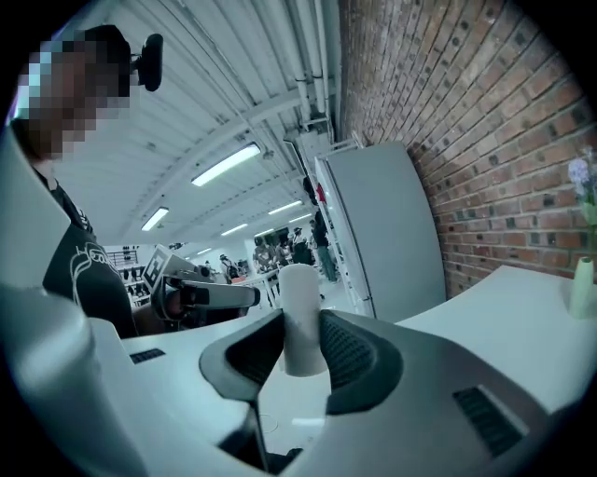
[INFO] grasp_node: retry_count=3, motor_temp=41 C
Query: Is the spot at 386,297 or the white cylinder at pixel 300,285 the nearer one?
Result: white cylinder at pixel 300,285
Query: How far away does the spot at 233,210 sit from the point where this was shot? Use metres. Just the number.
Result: 3.69
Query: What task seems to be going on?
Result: gripping a white cylinder
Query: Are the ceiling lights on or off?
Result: on
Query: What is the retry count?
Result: 3
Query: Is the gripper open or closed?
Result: partly open, around an object
